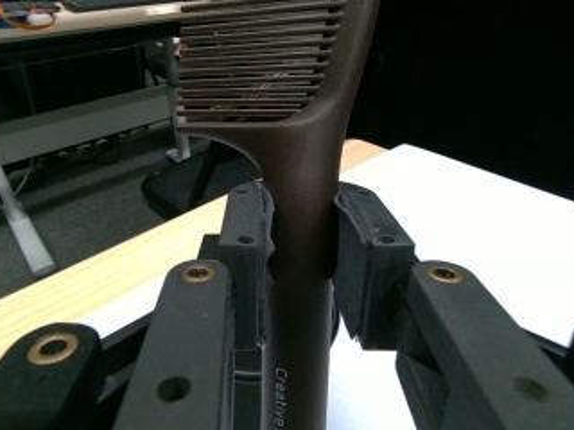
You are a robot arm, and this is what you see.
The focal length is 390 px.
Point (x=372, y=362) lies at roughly 30 cm from the camera.
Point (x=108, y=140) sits 198 cm from the camera.
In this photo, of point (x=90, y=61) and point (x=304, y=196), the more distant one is point (x=90, y=61).
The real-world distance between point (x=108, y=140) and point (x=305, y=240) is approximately 214 cm.
